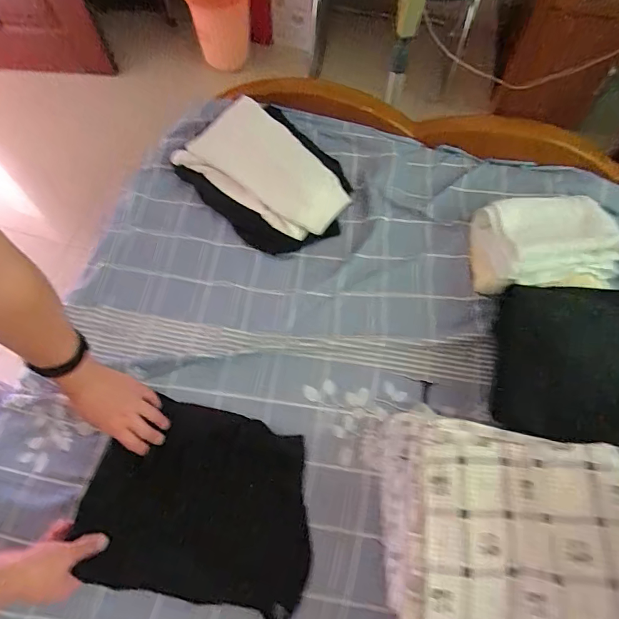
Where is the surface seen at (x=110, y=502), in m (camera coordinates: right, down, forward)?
(-0.291, 0.280, 0.634)

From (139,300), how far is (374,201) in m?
0.51

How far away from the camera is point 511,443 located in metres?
0.59

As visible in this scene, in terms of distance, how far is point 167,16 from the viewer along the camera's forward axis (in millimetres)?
1775

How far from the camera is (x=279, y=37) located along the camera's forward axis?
191.6 centimetres

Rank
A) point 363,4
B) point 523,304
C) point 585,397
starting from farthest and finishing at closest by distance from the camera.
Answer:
point 363,4
point 523,304
point 585,397

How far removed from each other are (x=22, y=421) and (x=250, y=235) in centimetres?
51.0

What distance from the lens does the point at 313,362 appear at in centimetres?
76.5

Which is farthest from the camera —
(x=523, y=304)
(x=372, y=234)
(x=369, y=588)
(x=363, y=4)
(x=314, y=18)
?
(x=314, y=18)

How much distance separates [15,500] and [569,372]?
90.6 cm

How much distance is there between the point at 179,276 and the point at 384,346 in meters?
0.41

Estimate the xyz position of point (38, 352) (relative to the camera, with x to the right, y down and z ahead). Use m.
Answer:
(-0.323, 0.050, 0.507)

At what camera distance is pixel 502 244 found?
81.5 cm

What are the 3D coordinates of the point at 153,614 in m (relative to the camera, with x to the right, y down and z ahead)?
(-0.223, 0.433, 0.628)

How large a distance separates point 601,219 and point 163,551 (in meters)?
0.91

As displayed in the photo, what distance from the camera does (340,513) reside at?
0.67 meters

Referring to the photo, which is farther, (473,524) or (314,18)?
(314,18)

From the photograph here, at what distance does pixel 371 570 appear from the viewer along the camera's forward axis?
644 mm

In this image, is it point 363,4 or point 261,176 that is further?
point 363,4

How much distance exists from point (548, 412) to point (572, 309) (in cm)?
18.5

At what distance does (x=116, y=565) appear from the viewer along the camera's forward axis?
0.60m

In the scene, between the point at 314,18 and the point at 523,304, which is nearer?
the point at 523,304

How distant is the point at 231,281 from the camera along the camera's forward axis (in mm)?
809
